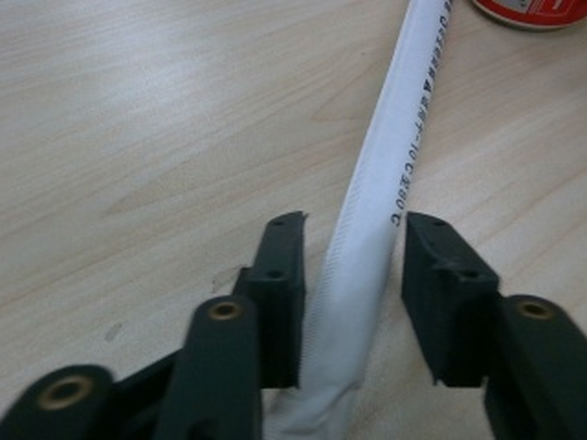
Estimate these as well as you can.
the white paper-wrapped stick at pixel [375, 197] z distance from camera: 10.3 cm
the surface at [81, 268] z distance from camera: 11.8 cm
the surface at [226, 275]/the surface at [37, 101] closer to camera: The surface at [226, 275]
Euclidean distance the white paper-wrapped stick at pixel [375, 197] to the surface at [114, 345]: 7.8 cm
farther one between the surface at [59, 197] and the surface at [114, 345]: The surface at [59, 197]
